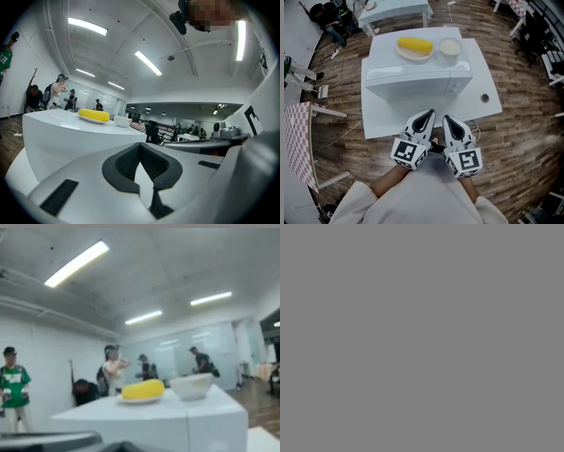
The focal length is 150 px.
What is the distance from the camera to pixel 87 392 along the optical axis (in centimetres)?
235.6

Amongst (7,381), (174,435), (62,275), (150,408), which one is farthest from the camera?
(62,275)

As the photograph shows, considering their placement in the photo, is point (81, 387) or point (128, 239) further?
point (128, 239)

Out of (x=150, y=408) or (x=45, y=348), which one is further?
(x=45, y=348)

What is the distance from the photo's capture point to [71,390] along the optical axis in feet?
10.629

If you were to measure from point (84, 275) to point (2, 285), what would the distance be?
6.397 ft

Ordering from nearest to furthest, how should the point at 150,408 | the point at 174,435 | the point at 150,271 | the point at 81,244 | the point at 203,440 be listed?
1. the point at 203,440
2. the point at 174,435
3. the point at 150,408
4. the point at 81,244
5. the point at 150,271

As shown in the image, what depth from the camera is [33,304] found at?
256.3cm

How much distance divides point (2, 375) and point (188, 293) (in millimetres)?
5584

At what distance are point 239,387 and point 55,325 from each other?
227.74 inches

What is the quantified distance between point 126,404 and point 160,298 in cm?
531.8

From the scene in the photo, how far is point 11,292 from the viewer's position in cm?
229.6

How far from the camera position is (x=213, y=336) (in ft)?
15.987

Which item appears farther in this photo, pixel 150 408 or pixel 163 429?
pixel 150 408

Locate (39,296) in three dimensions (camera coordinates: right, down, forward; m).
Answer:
(-2.271, -1.127, 2.949)

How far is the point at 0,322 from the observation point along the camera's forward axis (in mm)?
2229

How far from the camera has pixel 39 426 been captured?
2.243 metres

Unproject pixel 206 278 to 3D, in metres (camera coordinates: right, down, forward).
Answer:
(2.095, -1.993, 4.543)

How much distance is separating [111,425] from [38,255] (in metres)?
3.444

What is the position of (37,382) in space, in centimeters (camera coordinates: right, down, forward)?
(-223.5, 85.1, 259.8)

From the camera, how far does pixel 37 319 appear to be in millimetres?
3097

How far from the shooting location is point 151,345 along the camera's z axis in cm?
562.7

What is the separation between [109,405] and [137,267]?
13.119 feet
